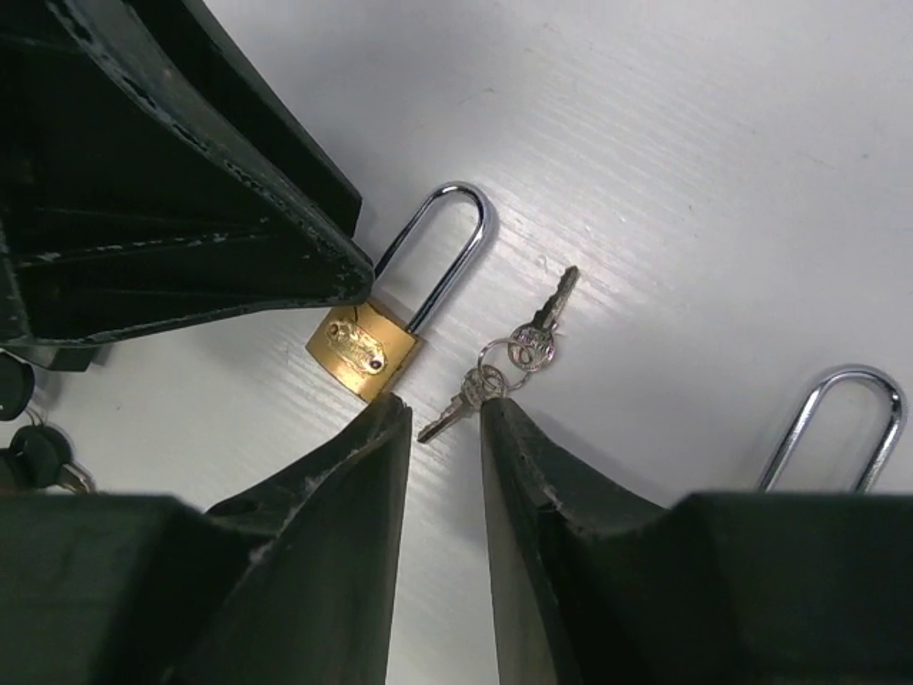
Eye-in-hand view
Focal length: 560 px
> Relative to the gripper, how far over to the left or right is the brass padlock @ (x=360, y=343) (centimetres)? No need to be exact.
Should be 3 cm to the left.
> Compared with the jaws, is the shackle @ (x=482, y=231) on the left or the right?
My answer: right.
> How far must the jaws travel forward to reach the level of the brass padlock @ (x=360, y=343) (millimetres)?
Something like 31 mm.
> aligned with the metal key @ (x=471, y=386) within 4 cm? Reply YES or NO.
YES
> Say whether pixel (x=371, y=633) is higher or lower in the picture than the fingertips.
Pixel (x=371, y=633) is lower in the picture.
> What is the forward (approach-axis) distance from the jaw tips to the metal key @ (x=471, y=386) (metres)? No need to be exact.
0.02 m forward.
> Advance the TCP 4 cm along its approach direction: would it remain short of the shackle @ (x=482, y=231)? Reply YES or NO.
YES
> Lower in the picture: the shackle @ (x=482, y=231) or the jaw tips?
In the picture, the jaw tips appear lower than the shackle @ (x=482, y=231).
